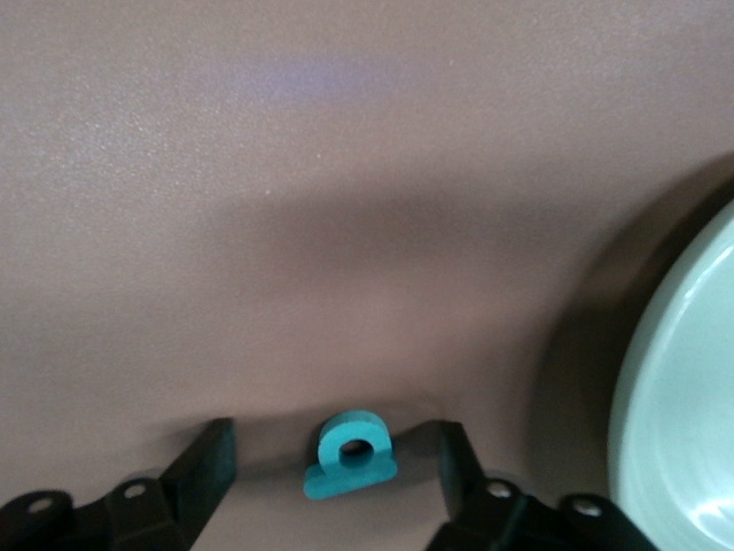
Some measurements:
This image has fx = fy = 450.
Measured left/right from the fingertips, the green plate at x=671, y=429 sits 11 cm right.
